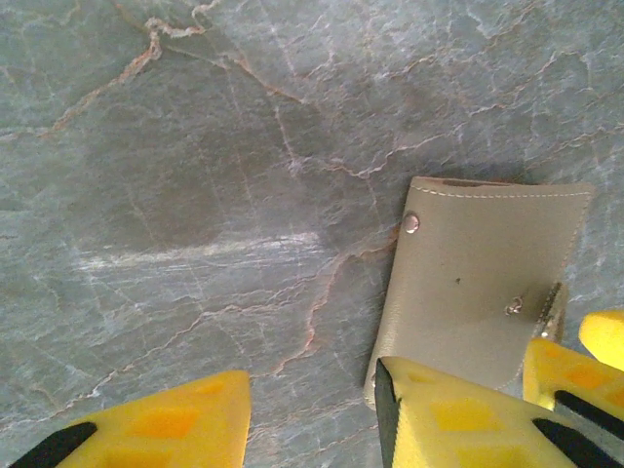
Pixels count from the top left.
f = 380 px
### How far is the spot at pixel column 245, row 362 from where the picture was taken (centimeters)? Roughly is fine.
15

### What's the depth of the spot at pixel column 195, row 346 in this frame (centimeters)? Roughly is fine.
14

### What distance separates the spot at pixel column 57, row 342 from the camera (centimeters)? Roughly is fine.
13

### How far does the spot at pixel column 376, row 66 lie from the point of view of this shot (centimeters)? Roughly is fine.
12

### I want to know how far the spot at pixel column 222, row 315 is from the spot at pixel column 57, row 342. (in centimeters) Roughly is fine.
5

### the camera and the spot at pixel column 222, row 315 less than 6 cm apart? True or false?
false

